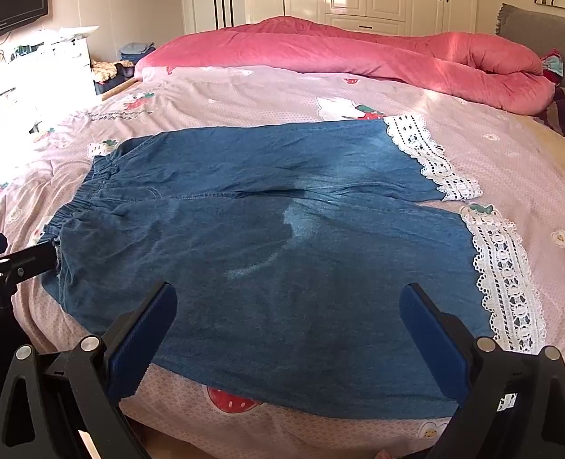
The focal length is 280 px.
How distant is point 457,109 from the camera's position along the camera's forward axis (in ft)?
1.64

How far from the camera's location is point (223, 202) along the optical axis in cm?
27.4

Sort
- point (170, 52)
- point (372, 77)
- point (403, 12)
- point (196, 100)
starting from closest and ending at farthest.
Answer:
point (196, 100), point (372, 77), point (170, 52), point (403, 12)

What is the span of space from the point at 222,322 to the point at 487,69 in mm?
1205

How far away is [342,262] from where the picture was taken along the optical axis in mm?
210

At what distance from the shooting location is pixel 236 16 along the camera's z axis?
254.8 centimetres

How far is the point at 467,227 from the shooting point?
0.22 meters

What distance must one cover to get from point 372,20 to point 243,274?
282.4 centimetres

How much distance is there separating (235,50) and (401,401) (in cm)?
92.4

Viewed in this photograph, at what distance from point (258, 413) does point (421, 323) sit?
0.457 ft

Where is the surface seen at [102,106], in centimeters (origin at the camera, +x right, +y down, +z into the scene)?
(-54.1, -35.3, 63.2)

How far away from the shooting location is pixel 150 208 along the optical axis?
276 mm

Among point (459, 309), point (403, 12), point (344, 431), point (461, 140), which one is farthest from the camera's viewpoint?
point (403, 12)

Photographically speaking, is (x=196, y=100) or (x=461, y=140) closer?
(x=461, y=140)

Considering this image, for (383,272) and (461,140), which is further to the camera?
(461,140)

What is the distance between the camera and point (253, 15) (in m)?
2.12

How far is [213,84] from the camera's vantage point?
0.64m

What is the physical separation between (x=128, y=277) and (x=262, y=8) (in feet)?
9.40

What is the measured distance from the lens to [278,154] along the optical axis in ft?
1.11

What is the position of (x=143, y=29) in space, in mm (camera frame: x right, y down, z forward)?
(-1437, -1989, 1984)

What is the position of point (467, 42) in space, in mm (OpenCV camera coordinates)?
(716, -704, 696)

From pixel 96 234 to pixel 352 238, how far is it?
25.1 cm

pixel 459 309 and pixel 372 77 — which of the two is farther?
pixel 372 77
